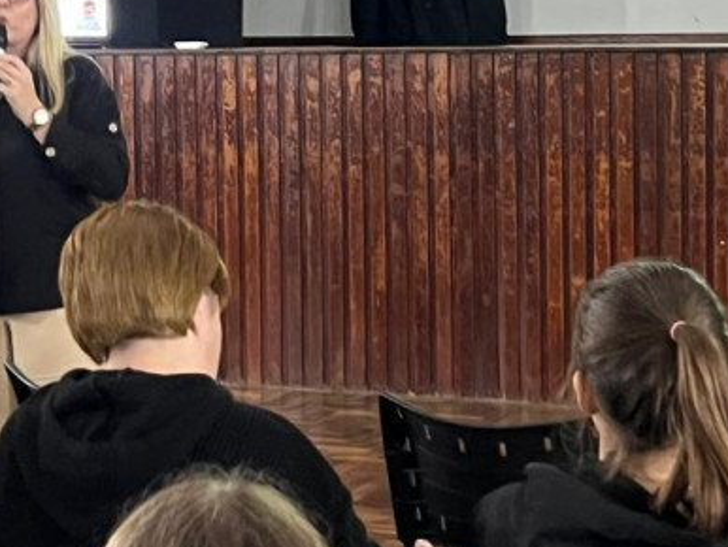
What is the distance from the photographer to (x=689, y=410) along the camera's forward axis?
1931mm

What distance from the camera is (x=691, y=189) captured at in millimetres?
5469

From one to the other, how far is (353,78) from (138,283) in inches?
148

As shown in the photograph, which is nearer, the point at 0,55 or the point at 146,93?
the point at 0,55

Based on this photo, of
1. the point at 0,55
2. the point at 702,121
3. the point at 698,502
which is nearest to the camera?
the point at 698,502

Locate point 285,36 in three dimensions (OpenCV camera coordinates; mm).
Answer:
(-417, -1259, 9672)

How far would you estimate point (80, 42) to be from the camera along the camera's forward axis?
7.57 meters

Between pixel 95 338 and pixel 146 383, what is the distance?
137 millimetres

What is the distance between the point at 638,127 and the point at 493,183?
49 centimetres

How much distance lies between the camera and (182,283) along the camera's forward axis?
2159 millimetres

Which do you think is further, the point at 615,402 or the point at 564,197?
the point at 564,197

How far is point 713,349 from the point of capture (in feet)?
6.48

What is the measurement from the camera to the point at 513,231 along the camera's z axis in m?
5.71

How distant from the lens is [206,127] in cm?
604

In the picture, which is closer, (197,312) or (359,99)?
(197,312)

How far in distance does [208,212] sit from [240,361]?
0.51m

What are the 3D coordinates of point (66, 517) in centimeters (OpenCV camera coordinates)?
(-34, 28, 209)

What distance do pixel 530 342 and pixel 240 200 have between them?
107 cm

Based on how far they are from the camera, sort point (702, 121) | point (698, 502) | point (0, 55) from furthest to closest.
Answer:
point (702, 121) > point (0, 55) > point (698, 502)

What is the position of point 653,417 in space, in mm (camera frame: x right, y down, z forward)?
(307, 152, 1966)

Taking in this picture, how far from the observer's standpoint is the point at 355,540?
78.9 inches

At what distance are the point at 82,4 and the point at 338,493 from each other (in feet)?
19.6

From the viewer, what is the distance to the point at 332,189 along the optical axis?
591cm
